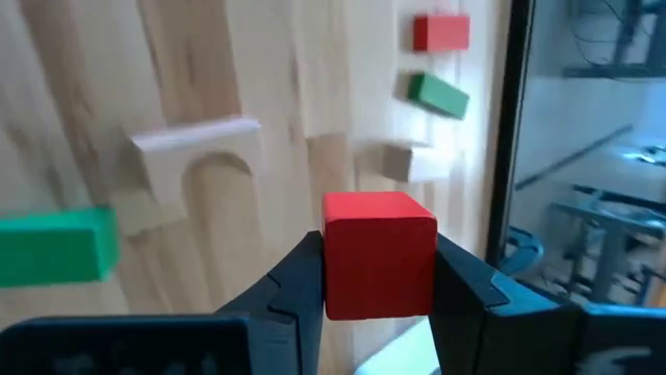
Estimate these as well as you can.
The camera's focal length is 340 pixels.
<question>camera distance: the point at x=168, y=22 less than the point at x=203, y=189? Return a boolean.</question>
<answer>true</answer>
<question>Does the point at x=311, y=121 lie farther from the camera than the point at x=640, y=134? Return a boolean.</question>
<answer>false</answer>
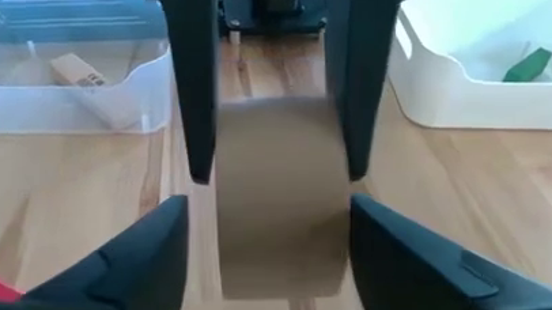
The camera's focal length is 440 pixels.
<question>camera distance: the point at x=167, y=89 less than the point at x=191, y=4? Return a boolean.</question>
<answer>false</answer>
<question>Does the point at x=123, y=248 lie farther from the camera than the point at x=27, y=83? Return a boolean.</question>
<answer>false</answer>
